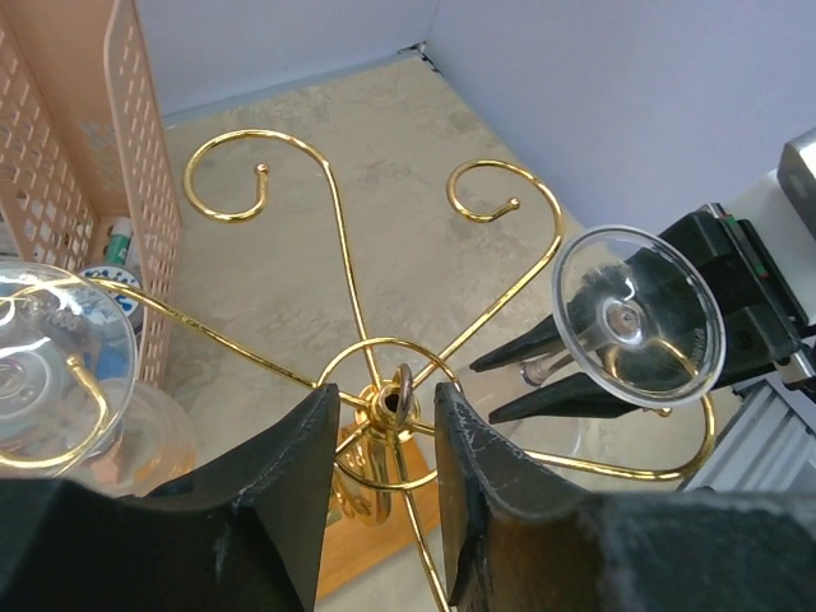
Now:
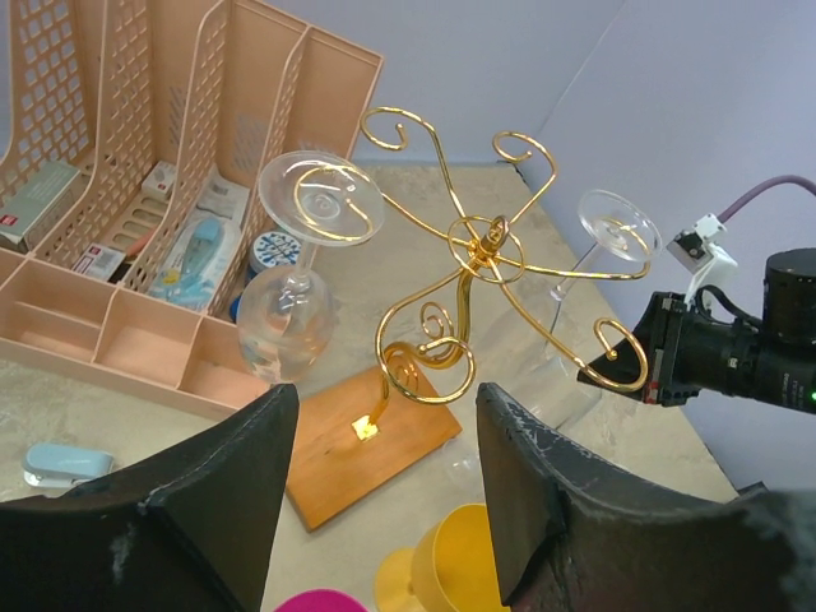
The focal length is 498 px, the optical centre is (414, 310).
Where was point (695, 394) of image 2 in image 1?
moved
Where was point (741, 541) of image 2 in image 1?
on the gripper
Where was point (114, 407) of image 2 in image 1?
out of view
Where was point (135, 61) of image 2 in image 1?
out of view
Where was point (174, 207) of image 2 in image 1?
out of view
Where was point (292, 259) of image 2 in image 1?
[124, 302]
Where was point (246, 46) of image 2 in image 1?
out of view
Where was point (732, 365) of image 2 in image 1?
moved
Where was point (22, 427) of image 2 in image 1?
out of view
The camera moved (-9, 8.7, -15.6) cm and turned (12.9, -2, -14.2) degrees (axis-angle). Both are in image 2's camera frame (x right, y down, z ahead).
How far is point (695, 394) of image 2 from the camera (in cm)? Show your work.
Match in image 1: it moved, so can't triangulate
Estimated depth: about 44.8 cm
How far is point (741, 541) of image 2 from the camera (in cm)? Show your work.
Match in image 1: it moves with the camera, so can't triangulate
Estimated depth: about 3.8 cm
